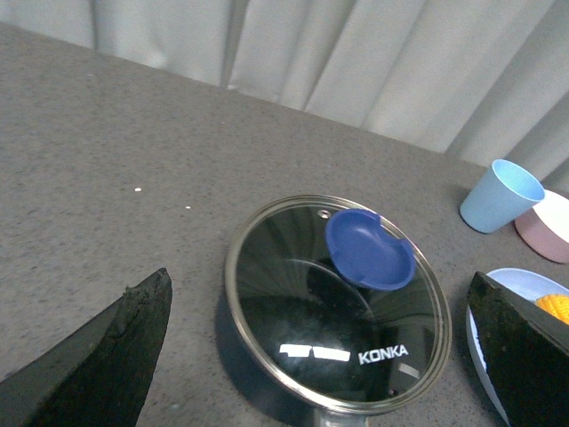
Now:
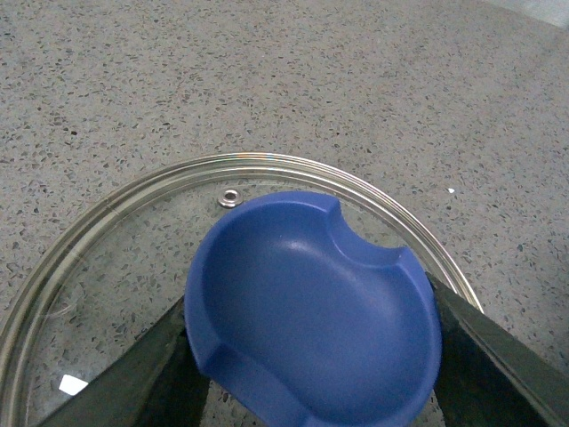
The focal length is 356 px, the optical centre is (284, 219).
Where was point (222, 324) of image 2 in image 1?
on the gripper
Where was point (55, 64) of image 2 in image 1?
out of view
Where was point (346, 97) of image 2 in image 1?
[133, 162]
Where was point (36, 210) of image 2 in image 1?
out of view
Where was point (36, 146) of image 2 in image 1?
out of view
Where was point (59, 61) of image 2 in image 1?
out of view
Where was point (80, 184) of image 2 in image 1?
out of view
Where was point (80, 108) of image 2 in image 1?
out of view
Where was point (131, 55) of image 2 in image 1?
out of view
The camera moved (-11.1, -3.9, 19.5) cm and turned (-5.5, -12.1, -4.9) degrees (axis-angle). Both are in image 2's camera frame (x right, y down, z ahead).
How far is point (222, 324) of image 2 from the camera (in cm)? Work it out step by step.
Same point in image 1: it moves with the camera, so can't triangulate
Depth ≈ 7.7 cm
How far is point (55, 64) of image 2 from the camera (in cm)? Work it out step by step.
Same point in image 1: out of view, so can't triangulate
Depth ≈ 18.2 cm
